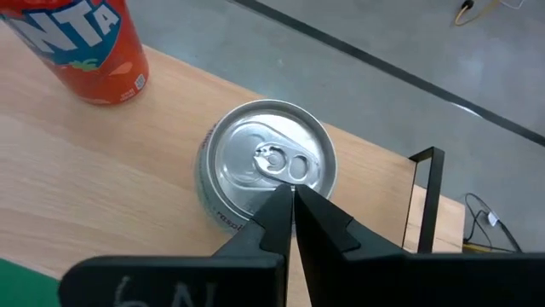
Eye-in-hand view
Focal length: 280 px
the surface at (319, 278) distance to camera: 7.5 centimetres
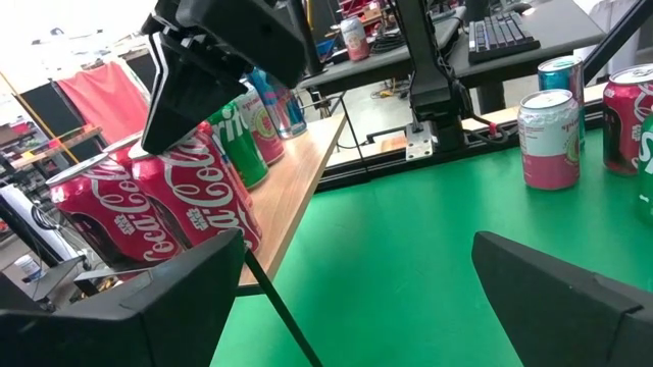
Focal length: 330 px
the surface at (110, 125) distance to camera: 437.1 centimetres
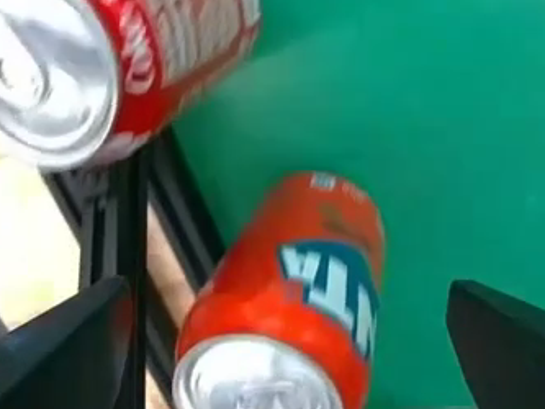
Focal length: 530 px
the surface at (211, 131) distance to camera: 26.0 centimetres
